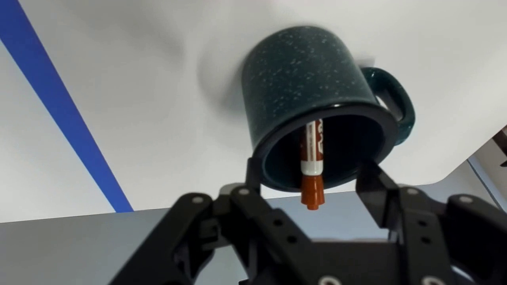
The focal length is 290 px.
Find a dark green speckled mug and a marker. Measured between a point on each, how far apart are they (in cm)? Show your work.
Dark green speckled mug: pixel (305, 83), depth ≈ 17.9 cm
Marker: pixel (312, 151), depth ≈ 21.7 cm
Gap across the image ≈ 4.4 cm
Depth gap = 21.7 − 17.9 = 3.8 cm
Total distance = √(gap across the image² + depth gap²) = √(4.4² + 3.8²) = 5.8 cm
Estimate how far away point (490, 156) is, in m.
1.37
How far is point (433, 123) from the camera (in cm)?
34.7
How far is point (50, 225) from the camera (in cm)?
105.1
